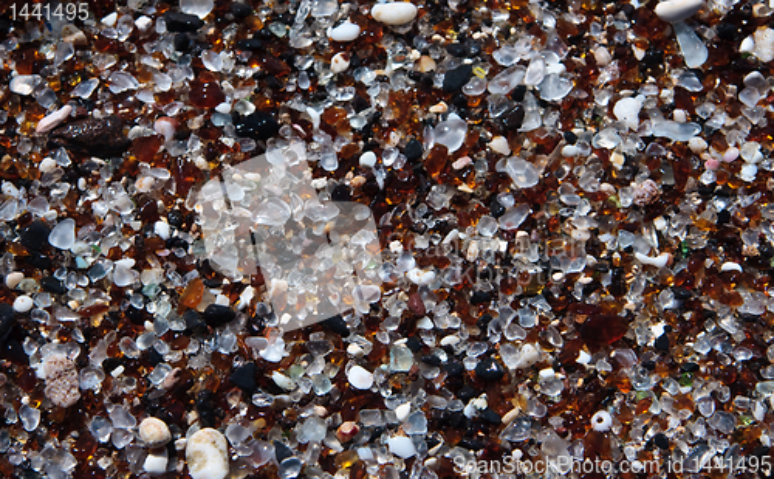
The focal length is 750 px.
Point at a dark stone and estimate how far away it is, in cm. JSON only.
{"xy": [92, 137], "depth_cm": 19.0}
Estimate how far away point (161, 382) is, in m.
0.18
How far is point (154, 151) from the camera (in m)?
0.19
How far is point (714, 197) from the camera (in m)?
0.20
